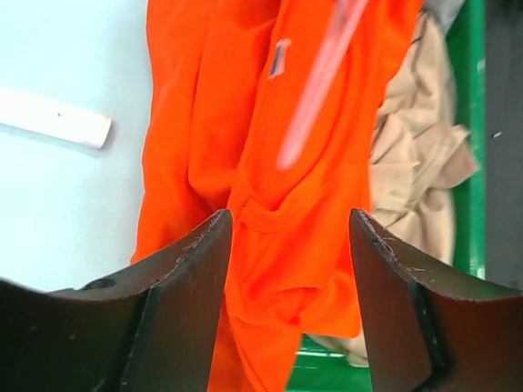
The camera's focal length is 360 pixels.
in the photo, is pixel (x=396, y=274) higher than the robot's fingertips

no

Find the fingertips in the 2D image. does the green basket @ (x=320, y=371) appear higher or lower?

lower

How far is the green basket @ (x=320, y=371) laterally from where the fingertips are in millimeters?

right 22

